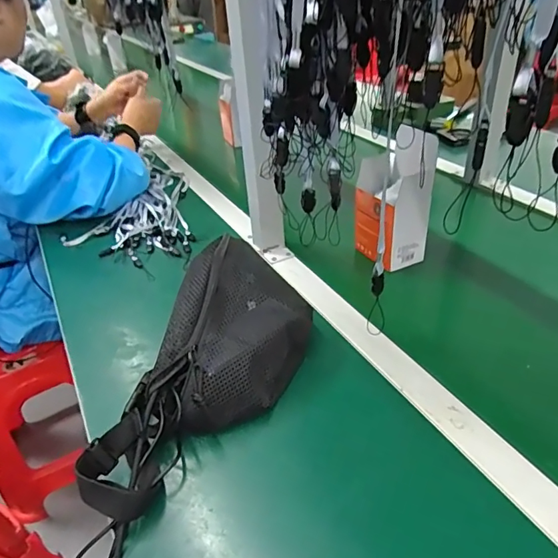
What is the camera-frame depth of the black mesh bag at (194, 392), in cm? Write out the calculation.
Edge pixels: (267, 264), (119, 523)
True span across the view ≈ 29.9 cm
Span in the image = sqrt((267 - 119)^2 + (523 - 264)^2) = 298 px
Focal length ≈ 480 px
Distance from the camera = focal length * true span / span in the image = 480 * 29.9 / 298 = 48.2 cm
